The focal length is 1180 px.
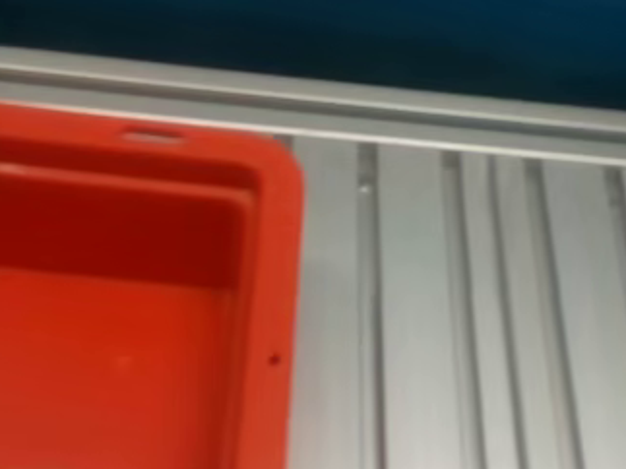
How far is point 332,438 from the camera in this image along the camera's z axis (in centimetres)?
45.9

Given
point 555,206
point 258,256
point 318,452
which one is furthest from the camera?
point 555,206

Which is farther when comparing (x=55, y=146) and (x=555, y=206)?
(x=555, y=206)

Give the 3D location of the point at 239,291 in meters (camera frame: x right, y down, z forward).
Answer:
(-0.026, 0.020, 0.423)

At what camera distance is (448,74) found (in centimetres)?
64.6

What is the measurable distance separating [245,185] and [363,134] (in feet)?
0.415

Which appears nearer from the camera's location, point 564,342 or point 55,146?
point 55,146

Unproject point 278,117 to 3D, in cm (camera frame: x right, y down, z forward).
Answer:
(-1.6, -5.5, 56.0)

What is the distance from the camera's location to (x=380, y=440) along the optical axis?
0.463 meters

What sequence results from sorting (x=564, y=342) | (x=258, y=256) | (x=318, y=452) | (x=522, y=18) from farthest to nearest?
(x=522, y=18) > (x=564, y=342) > (x=318, y=452) > (x=258, y=256)

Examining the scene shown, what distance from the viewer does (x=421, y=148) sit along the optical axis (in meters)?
0.557

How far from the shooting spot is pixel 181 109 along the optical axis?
1.821 feet

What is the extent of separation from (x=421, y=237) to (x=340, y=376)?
83 millimetres

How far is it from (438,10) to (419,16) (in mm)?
11

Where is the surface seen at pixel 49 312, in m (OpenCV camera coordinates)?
(-0.104, 0.031, 0.477)

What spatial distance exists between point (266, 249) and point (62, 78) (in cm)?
19.1

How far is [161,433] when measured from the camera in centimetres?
45.1

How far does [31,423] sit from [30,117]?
11.3 centimetres

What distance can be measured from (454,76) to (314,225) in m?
0.170

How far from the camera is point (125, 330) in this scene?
476 mm

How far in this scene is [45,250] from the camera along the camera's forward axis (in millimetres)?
478

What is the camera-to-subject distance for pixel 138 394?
0.459 metres

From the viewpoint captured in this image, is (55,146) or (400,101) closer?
(55,146)
